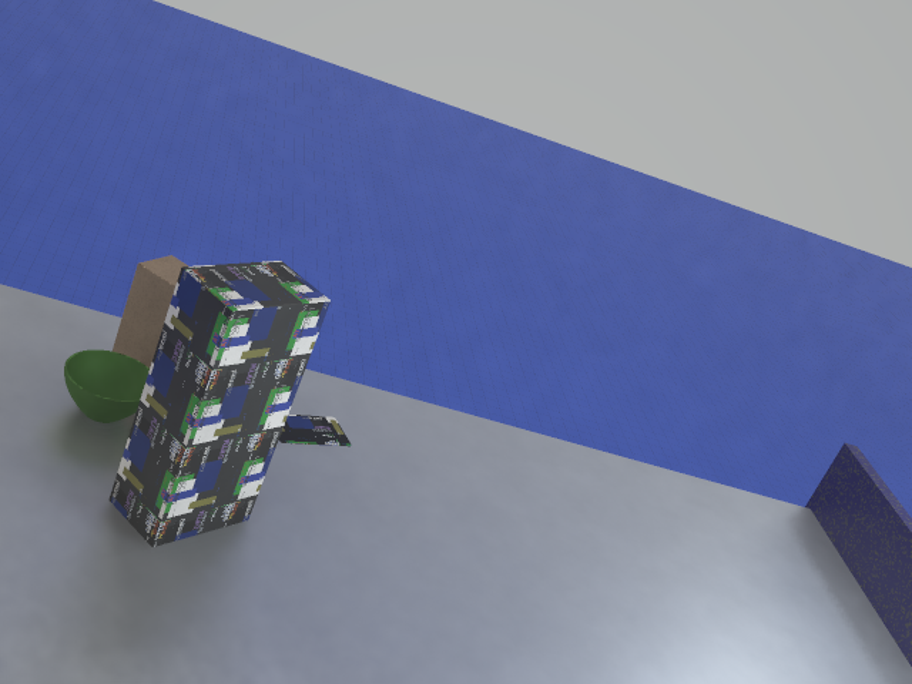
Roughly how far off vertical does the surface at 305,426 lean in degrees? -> 90
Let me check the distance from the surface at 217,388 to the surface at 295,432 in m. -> 0.313
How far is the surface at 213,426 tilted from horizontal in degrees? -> 90
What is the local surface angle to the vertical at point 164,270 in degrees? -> 89
